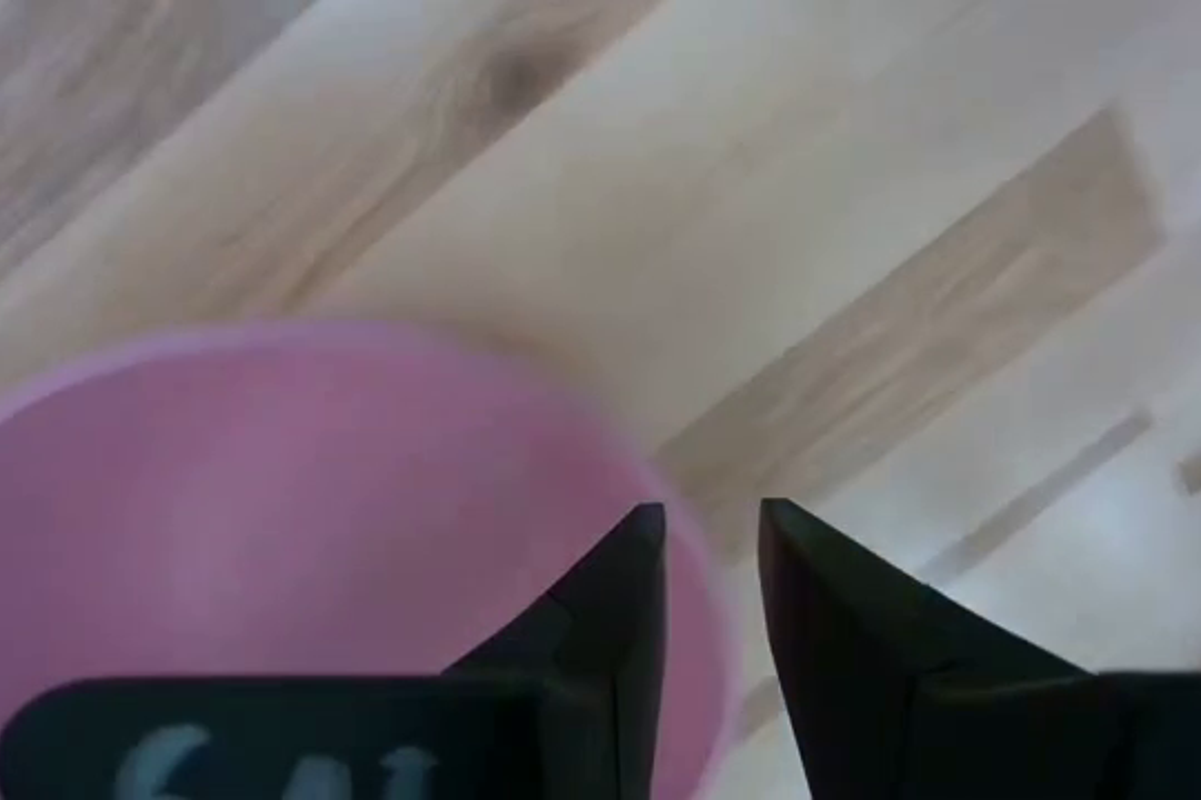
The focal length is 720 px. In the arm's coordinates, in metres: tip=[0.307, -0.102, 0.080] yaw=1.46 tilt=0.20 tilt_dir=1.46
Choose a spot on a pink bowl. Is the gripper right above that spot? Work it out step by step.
Pink bowl: pixel (259, 534)
Spot straight below the gripper: (615, 368)
Gap right in the picture: about -0.094 m
Gap up in the picture: about -0.040 m
Picture right, in the arm's axes = (cos(yaw), sin(yaw)) = (cos(1.46), sin(1.46)) = (0.111, 0.994)
Picture up, in the arm's axes = (-sin(yaw), cos(yaw)) = (-0.994, 0.111)
Move = gap right * picture right + gap up * picture up = -0.094 * (0.111, 0.994) + (-0.040) * (-0.994, 0.111) = (0.029, -0.098) m
New position = tip + move = (0.307, -0.102) + (0.029, -0.098) = (0.336, -0.200) m
Distance to move = sqrt(0.029^2 + (-0.098)^2) = 0.102 m
Lined up (within 0.02 m)? 0.102 >= 0.02, so no
